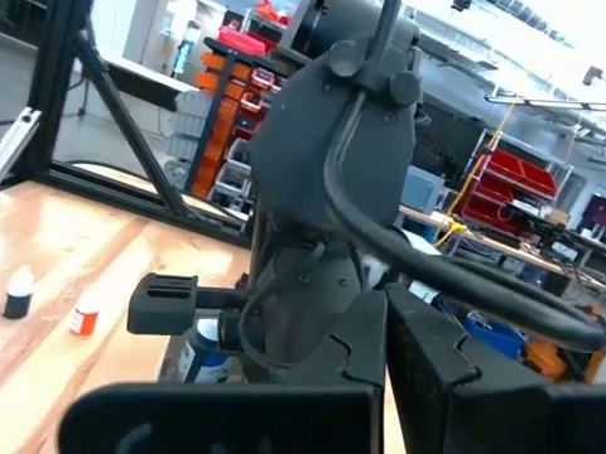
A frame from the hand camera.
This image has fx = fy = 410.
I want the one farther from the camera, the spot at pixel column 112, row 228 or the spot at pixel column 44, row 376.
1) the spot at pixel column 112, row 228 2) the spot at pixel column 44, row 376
1
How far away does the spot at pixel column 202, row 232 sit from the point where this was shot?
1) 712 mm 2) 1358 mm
1
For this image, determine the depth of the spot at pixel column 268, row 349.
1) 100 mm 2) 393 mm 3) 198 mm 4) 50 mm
3
